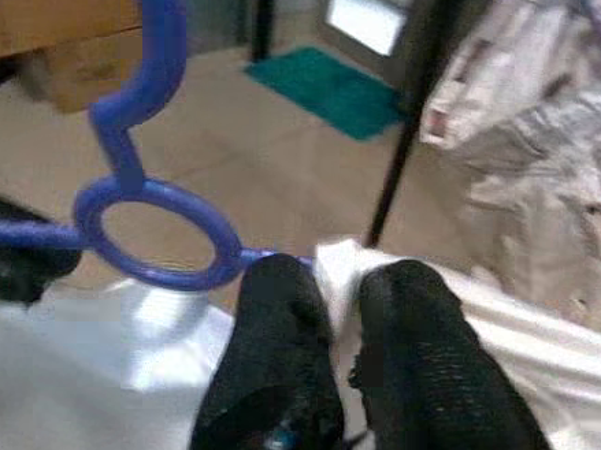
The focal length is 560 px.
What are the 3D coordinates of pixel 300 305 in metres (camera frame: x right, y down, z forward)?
(0.000, 0.012, 0.079)

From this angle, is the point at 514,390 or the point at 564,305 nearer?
the point at 514,390

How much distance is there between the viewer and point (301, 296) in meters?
0.082

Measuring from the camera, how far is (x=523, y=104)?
2.169 feet

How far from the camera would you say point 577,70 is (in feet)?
2.002

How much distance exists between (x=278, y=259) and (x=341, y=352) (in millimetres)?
20

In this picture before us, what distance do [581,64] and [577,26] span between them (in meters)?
0.045

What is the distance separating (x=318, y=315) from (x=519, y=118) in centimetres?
47.7

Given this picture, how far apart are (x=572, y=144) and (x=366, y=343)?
462mm

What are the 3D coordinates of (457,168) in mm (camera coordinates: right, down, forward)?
(187, -66, 658)

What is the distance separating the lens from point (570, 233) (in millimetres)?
512

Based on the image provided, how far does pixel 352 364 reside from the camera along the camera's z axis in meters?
0.092

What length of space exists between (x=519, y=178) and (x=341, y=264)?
49.9cm

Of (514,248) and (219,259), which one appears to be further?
(514,248)

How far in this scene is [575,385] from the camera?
13.9 centimetres

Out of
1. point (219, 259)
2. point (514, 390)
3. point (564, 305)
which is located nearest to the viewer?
point (514, 390)

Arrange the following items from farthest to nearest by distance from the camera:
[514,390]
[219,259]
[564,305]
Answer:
[564,305] → [219,259] → [514,390]

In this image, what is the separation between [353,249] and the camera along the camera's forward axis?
101mm

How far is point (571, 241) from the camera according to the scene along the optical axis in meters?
0.515

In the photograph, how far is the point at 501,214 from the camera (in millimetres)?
588

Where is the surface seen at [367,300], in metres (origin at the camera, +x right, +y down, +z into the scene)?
(0.010, 0.012, 0.086)

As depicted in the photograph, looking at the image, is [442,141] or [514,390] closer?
[514,390]

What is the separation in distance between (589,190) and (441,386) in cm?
48.1
